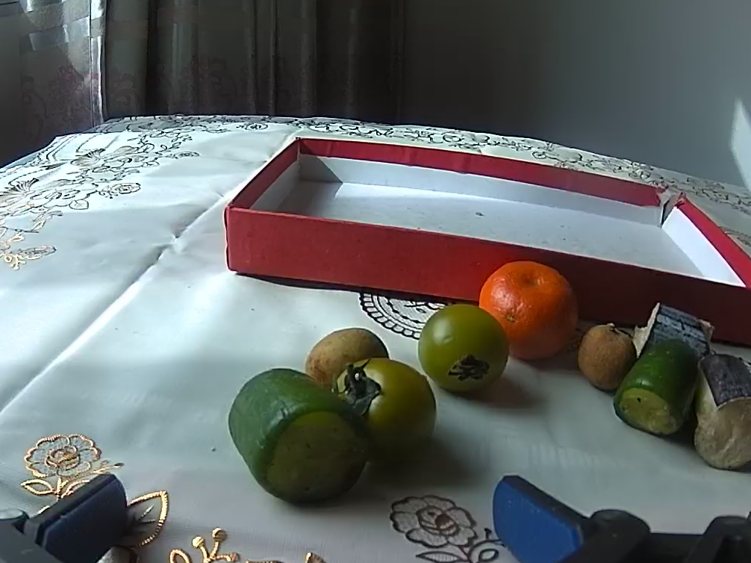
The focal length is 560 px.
1. Is it wrong to say the round green fruit at (460, 348) isn't to the right of the small brown fruit at (606, 348)?
no
2. As a shutter curtain closes across the frame starting from the left, which is hidden last, the small brown fruit at (606, 348) or the round green fruit at (460, 348)?
the small brown fruit
3. If an object sitting exactly at the photo's centre swapped places with the orange at (531, 297), which way would that object move, right or left?
right
